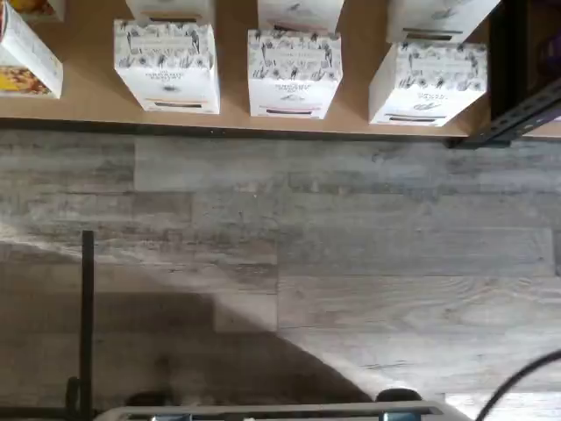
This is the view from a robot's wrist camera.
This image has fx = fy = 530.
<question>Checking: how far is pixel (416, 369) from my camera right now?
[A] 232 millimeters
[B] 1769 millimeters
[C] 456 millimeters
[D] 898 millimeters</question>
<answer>D</answer>
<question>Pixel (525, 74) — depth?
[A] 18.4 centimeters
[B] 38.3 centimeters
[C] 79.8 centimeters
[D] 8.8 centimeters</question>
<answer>C</answer>
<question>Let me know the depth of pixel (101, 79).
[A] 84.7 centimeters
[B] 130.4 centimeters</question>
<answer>A</answer>
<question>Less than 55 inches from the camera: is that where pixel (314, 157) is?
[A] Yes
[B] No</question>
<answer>A</answer>
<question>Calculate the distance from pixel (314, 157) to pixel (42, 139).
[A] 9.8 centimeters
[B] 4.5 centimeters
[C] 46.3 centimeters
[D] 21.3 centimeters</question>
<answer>C</answer>
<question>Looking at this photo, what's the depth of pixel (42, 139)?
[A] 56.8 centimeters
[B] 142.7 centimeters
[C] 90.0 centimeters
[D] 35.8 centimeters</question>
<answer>C</answer>
